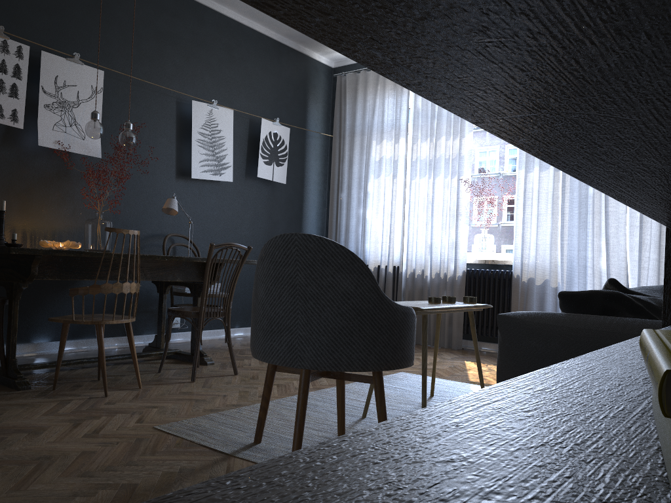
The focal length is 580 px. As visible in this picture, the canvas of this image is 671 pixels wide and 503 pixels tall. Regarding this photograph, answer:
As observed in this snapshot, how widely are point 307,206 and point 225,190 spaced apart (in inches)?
46.4

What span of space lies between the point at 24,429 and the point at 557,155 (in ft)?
7.93

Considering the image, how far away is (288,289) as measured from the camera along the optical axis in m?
1.96

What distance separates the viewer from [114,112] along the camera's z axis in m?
4.45

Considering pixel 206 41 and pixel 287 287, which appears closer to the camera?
pixel 287 287

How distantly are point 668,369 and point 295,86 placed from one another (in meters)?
6.18

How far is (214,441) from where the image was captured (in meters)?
2.26

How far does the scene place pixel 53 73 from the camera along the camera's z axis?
398 centimetres

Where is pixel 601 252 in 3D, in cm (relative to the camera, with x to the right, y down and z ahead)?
(209, -7, 457)

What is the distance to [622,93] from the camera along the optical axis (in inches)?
13.4

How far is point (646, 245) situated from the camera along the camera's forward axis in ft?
14.3

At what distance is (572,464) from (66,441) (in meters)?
2.28

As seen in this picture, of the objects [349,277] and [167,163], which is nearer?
[349,277]

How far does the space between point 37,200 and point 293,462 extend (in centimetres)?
430

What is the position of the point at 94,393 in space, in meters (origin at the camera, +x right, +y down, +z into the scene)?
(-1.23, 0.68, 2.97)

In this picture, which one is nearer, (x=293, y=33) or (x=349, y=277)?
(x=349, y=277)

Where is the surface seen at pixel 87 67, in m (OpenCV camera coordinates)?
(-1.78, -1.39, 4.17)

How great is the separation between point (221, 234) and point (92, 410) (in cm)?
285

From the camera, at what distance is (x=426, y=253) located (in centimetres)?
549

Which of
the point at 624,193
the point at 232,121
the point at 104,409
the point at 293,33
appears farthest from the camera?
the point at 293,33

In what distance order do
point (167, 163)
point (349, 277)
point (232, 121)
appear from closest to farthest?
point (349, 277) < point (167, 163) < point (232, 121)

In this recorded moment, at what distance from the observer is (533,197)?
4940mm

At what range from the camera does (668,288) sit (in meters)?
1.33
